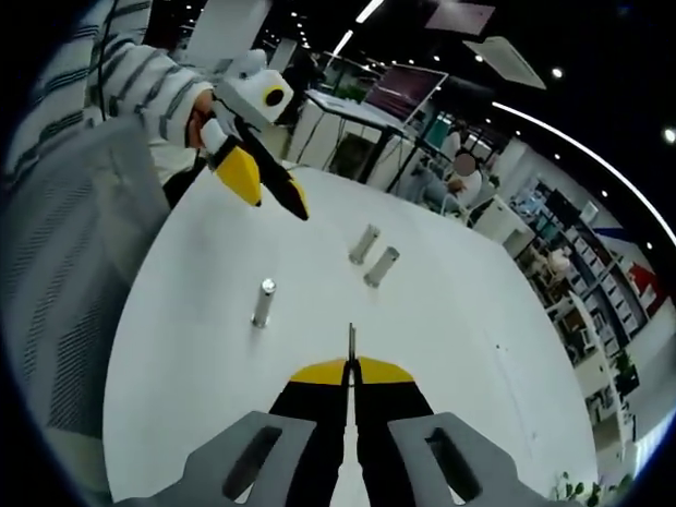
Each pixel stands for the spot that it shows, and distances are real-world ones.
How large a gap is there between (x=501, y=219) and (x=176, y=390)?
3.642m

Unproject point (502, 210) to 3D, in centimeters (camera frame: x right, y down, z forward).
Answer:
(236.9, -63.2, 270.5)

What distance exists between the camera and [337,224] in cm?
42.2

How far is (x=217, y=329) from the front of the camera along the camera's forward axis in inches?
7.80

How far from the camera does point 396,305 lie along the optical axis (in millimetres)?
328

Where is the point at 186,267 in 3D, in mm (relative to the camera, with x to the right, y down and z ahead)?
(-177, 16, 229)

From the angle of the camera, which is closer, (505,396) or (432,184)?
(505,396)

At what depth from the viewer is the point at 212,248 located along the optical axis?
266 millimetres

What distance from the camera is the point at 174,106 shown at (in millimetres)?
178

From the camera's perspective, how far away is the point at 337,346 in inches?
9.56

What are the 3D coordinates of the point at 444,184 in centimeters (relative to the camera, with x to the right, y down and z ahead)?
(101.4, -66.5, 198.8)

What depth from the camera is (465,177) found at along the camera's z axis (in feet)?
6.075

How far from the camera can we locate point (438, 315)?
35.1 cm

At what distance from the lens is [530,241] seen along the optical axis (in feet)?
9.204

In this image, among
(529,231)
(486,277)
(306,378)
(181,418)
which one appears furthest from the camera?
(529,231)

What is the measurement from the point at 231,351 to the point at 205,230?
6.83 inches

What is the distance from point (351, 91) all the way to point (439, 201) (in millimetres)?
2336

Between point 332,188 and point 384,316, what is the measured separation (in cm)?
33.5

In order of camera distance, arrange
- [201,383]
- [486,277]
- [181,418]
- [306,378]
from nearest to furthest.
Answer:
[306,378] → [181,418] → [201,383] → [486,277]

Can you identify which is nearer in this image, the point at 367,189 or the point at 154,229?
the point at 154,229

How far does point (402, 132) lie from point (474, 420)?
2.230 ft

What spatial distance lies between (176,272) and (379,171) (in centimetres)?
203.2

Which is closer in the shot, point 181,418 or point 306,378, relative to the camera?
point 306,378
